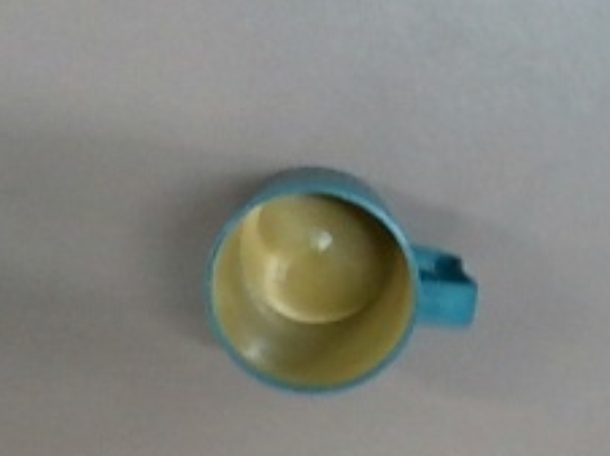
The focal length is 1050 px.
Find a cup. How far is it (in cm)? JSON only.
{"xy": [322, 290], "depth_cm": 47.5}
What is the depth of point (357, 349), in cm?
44.3
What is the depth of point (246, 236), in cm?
47.1
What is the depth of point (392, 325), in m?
0.43
